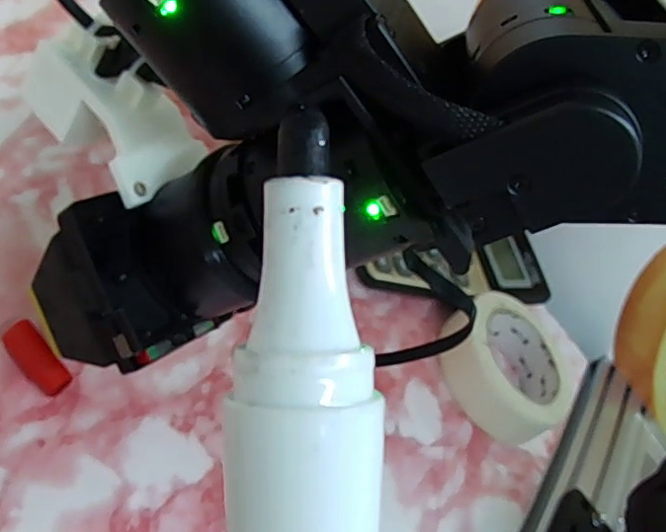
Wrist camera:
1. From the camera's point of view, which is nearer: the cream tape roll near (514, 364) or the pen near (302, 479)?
the pen
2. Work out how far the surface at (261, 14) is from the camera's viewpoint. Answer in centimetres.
about 17.3 cm
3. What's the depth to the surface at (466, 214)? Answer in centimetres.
about 18.1 cm
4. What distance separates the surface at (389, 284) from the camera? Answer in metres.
about 0.484 m
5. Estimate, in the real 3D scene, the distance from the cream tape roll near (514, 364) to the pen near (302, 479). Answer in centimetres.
about 45.6 cm
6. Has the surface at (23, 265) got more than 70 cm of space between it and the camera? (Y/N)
N
